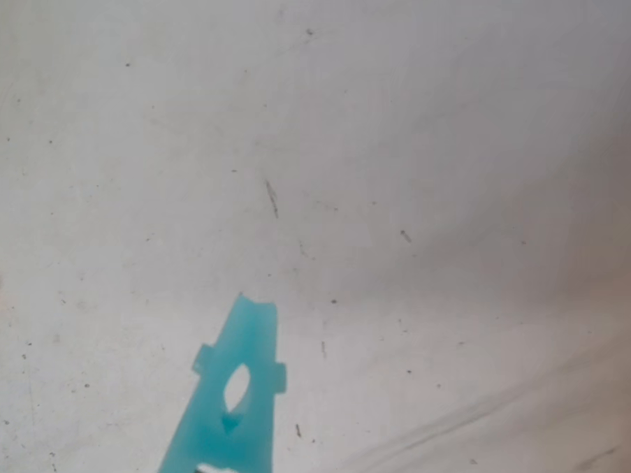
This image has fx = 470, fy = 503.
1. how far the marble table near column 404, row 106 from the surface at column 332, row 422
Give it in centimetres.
11.4 centimeters.
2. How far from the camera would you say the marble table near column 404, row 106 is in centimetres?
18.6 centimeters.
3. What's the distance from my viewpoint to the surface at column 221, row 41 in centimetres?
19.3 centimeters.
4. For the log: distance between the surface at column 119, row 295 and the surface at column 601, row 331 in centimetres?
18.2 centimeters.
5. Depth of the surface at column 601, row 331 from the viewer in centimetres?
17.4 centimeters.
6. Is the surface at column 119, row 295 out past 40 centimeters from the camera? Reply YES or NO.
NO.
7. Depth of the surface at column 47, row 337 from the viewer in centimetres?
18.6 centimeters.
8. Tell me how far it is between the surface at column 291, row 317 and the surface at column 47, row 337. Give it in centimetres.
10.5 centimeters.
